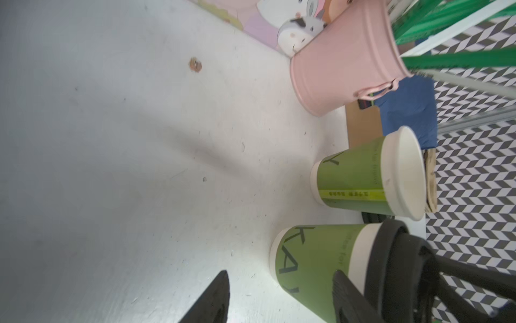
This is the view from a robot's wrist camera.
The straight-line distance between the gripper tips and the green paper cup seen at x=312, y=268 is 0.065 m.
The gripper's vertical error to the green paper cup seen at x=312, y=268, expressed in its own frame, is 0.043 m down.
